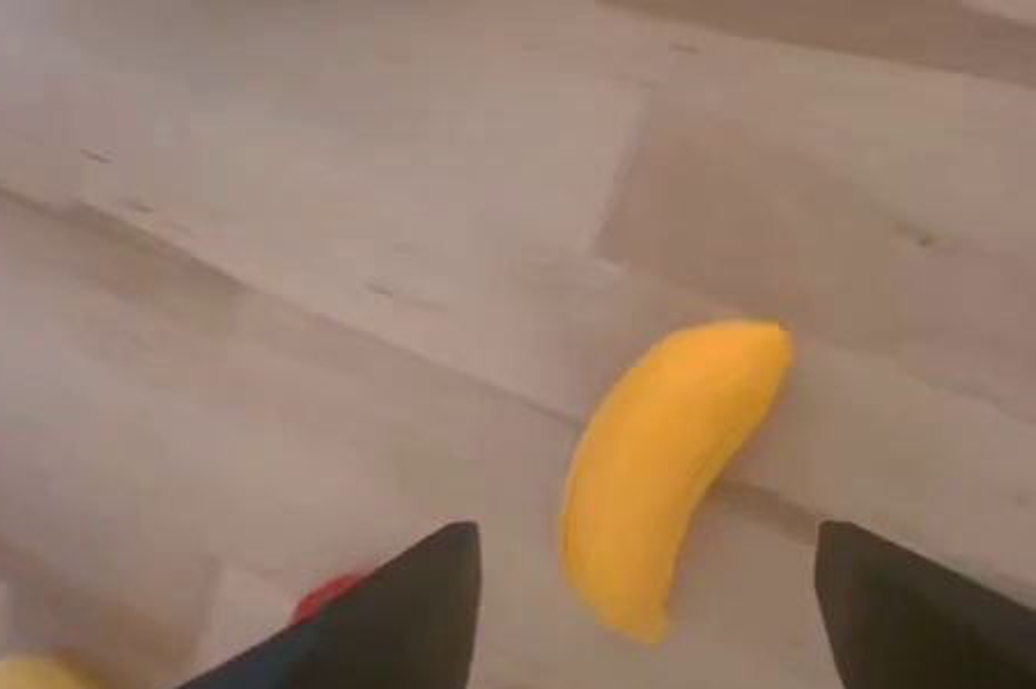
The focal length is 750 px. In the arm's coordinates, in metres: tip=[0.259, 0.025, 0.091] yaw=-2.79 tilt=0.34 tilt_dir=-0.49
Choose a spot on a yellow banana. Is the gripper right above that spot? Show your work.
Yellow banana: at (683, 405)
Going straight down, the gripper lands at: (705, 458)
Gap right in the picture ~ -0.005 m
Gap up in the picture ~ 0.013 m
Picture right, in the arm's axes = (cos(yaw), sin(yaw)) = (cos(-2.79), sin(-2.79)) = (-0.939, -0.344)
Picture up, in the arm's axes = (-sin(yaw), cos(yaw)) = (0.344, -0.939)
Move = gap right * picture right + gap up * picture up = -0.005 * (-0.939, -0.344) + 0.013 * (0.344, -0.939) = (0.009, -0.010) m
New position = tip + move = (0.259, 0.025) + (0.009, -0.010) = (0.268, 0.015) m
Distance to move = sqrt(0.009**2 + (-0.010)**2) = 0.013 m
Lined up (within 0.02 m)? 0.013 < 0.02, so yes
